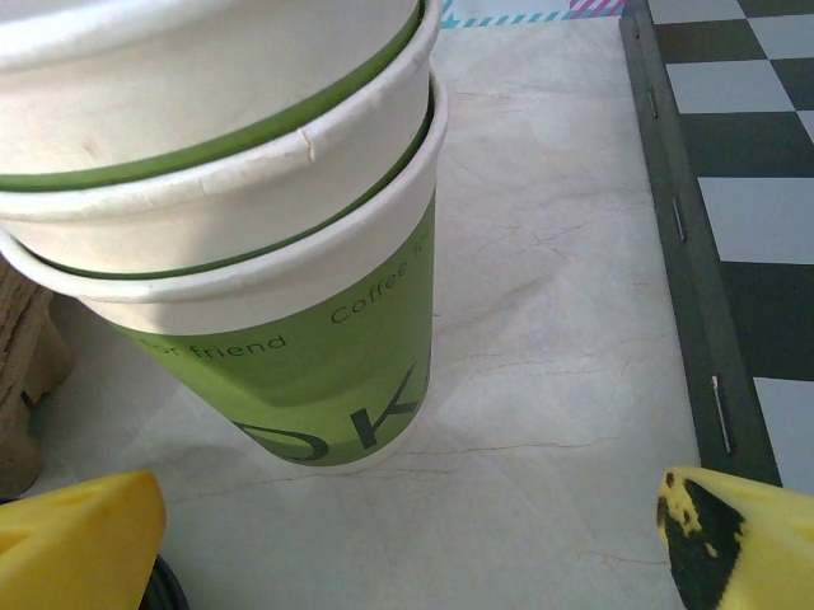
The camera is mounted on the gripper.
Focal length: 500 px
Relative to the end effector, the chessboard at (721, 69) falls on the right.
The distance separating the lidless green-and-cream paper cup at (300, 339) from the fingertips is 35mm.
From the wrist cam's viewpoint, getting the tool on the chessboard at (721, 69) means going up.
The approach depth from the fingertips to the chessboard at (721, 69) is about 167mm.
